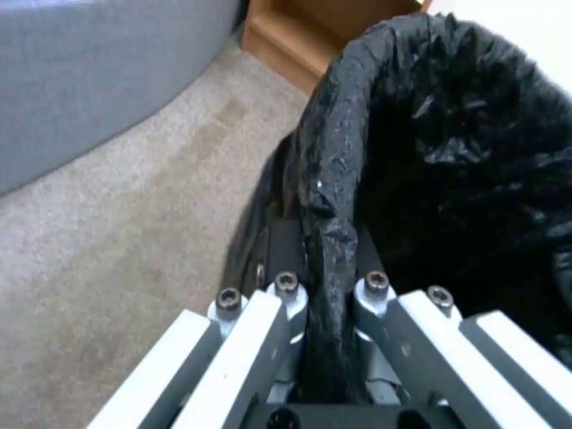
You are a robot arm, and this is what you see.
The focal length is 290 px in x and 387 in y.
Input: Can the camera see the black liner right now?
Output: yes
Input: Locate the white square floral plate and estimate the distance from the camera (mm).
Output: not found
